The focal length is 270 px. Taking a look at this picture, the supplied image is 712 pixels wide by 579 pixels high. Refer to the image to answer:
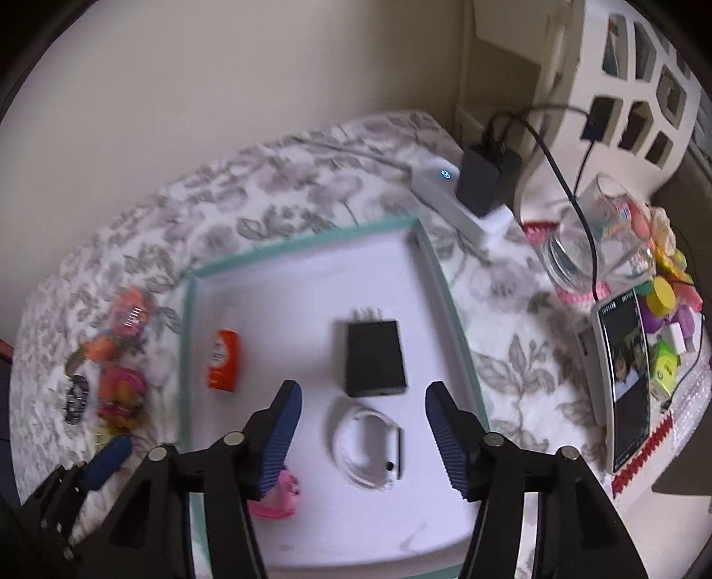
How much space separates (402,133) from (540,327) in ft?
1.09

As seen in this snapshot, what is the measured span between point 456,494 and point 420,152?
1.292ft

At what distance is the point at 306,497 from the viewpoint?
0.568 feet

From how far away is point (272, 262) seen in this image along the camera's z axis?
0.830 feet

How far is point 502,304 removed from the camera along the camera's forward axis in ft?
0.74

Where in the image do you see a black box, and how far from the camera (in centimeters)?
(375, 359), 18.6 centimeters

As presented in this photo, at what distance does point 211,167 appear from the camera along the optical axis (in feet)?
1.19

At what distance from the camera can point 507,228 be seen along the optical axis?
261 millimetres

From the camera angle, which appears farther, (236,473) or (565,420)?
(565,420)

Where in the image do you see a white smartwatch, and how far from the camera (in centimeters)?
[367,450], 18.6 centimeters

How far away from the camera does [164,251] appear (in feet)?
0.96

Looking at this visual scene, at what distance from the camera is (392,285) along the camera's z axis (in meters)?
0.24

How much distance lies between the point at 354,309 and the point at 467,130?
0.41 m

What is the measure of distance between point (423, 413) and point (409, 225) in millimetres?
164

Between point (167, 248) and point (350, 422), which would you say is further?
point (167, 248)

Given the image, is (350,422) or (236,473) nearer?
(236,473)

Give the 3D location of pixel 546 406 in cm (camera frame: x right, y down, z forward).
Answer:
(15.8, 7.9, 18.4)

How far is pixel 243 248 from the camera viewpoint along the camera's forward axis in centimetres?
27.8

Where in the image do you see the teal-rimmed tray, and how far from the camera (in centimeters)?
(438, 285), 22.2 centimeters

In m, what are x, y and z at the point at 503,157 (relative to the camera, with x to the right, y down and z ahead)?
(0.115, -0.126, 0.174)
